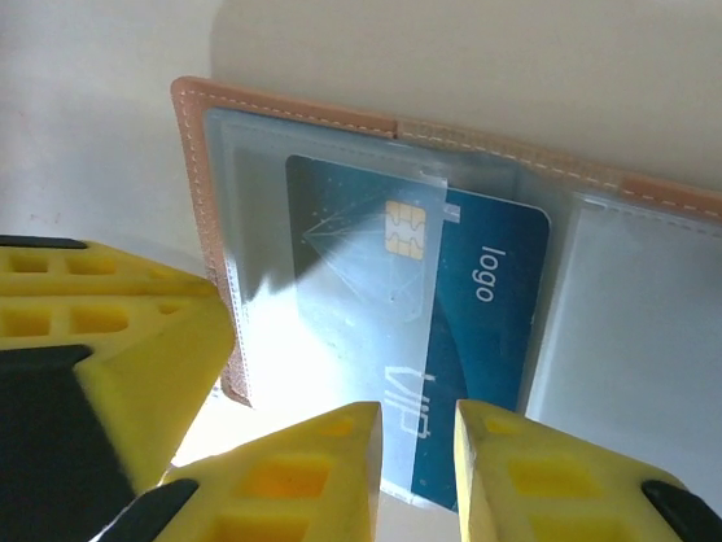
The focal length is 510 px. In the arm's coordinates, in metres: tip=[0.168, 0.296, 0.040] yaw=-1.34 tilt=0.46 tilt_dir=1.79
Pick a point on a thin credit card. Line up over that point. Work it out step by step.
Thin credit card: pixel (421, 342)
Spot straight below the gripper: (455, 372)
Gap right in the picture ~ -0.007 m
Gap up in the picture ~ 0.006 m
Picture right, in the arm's axes = (cos(yaw), sin(yaw)) = (cos(-1.34), sin(-1.34)) = (0.229, -0.973)
Picture up, in the arm's axes = (-sin(yaw), cos(yaw)) = (0.973, 0.229)
Move = gap right * picture right + gap up * picture up = -0.007 * (0.229, -0.973) + 0.006 * (0.973, 0.229) = (0.004, 0.008) m
New position = tip + move = (0.168, 0.296) + (0.004, 0.008) = (0.172, 0.304) m
Length of the move = sqrt(0.004**2 + 0.008**2) = 0.009 m
Lined up before the move (within 0.02 m)? 0.009 < 0.02, so yes
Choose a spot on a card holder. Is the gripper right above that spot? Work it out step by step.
Card holder: pixel (678, 352)
Spot straight below the gripper: (455, 372)
Gap right in the picture ~ 0.039 m
Gap up in the picture ~ 0.019 m
Picture right, in the arm's axes = (cos(yaw), sin(yaw)) = (cos(-1.34), sin(-1.34)) = (0.229, -0.973)
Picture up, in the arm's axes = (-sin(yaw), cos(yaw)) = (0.973, 0.229)
Move = gap right * picture right + gap up * picture up = 0.039 * (0.229, -0.973) + 0.019 * (0.973, 0.229) = (0.027, -0.034) m
New position = tip + move = (0.168, 0.296) + (0.027, -0.034) = (0.195, 0.262) m
Length of the move = sqrt(0.027**2 + (-0.034)**2) = 0.043 m
Lined up (within 0.02 m)? 0.043 >= 0.02, so no
